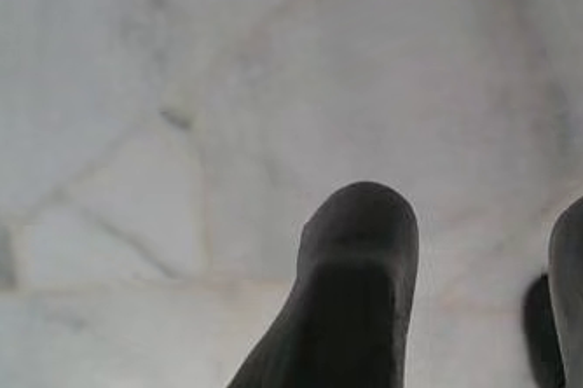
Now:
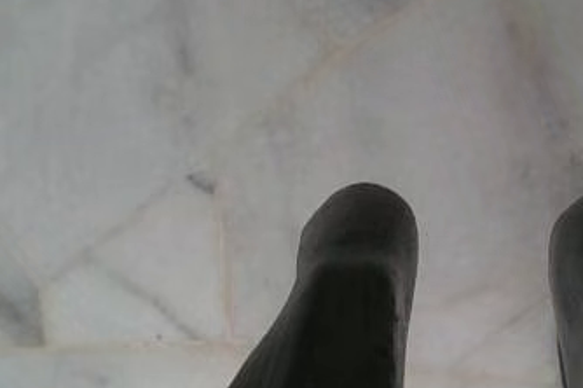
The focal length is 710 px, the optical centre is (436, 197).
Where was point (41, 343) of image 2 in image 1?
[13, 287]
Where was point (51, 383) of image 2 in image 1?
[25, 326]
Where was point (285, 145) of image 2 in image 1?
[262, 79]
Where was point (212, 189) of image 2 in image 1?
[186, 125]
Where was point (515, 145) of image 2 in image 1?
[495, 75]
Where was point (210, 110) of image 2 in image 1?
[183, 45]
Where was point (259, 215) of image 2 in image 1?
[236, 150]
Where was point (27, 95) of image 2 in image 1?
out of view
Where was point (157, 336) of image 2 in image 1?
[135, 275]
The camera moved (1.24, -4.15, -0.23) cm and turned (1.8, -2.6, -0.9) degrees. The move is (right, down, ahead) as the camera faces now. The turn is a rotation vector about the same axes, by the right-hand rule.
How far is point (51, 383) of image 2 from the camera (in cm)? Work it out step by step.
Same point in image 1: (25, 326)
Lens distortion: small
Corrected for the turn = (25, 326) rotated by (-1.8, 2.6, 0.9) degrees = (63, 340)
Disparity in y = 340 - 383 = -43 px
Pixels from centre = 340 - 197 = 143 px
Depth = (focal length * move down - pixels from centre * move ahead) / disparity = (710 * (-4.15) - 143 * (-0.23)) / (-43) = (-2946.5 - (-32.89)) / (-43) = -2913.61 / (-43) = 67.8 cm
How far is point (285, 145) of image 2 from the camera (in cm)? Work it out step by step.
Same point in image 1: (262, 79)
Lens distortion: small
Corrected for the turn = (262, 79) rotated by (-1.8, 2.6, 0.9) degrees = (298, 100)
Disparity in y = 100 - 145 = -45 px
Pixels from centre = 100 - 197 = -97 px
Depth = (focal length * move down - pixels from centre * move ahead) / disparity = (710 * (-4.15) - (-97) * (-0.23)) / (-45) = (-2946.5 - 22.31) / (-45) = -2968.81 / (-45) = 66.0 cm
